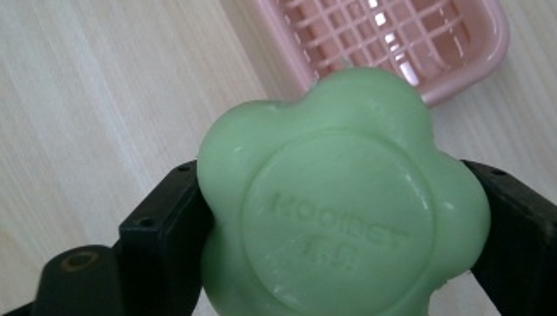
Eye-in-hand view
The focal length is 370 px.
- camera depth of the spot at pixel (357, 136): 65 mm
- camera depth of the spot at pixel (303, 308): 70 mm
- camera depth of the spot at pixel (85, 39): 182 mm
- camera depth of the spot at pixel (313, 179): 67 mm
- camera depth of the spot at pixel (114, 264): 65 mm
